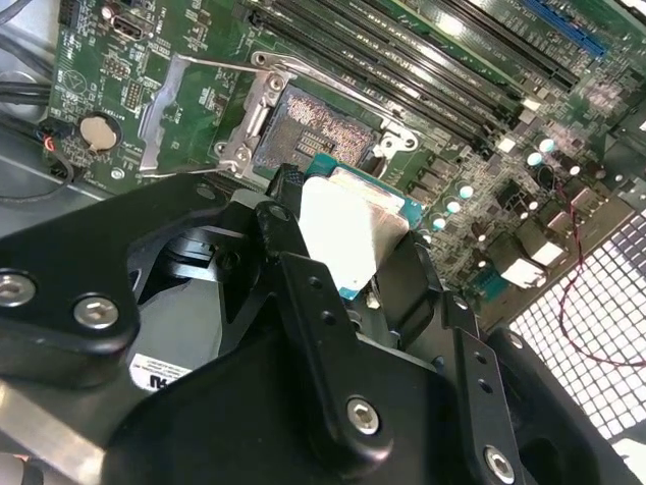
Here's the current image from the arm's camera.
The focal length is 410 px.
the cpu cover at column 152, row 127 vs pixel column 359, row 207 farther:
The cpu cover at column 152, row 127.
nearer of pixel column 589, row 86 and pixel column 395, row 240:
Pixel column 395, row 240.
est. distance pixel column 359, row 207 to the cpu cover at column 152, row 127:
10 cm.
pixel column 433, row 154 range from camera:
24 cm.
pixel column 416, row 79 depth estimate:
21 cm.
pixel column 338, row 249 z-depth:
15 cm.
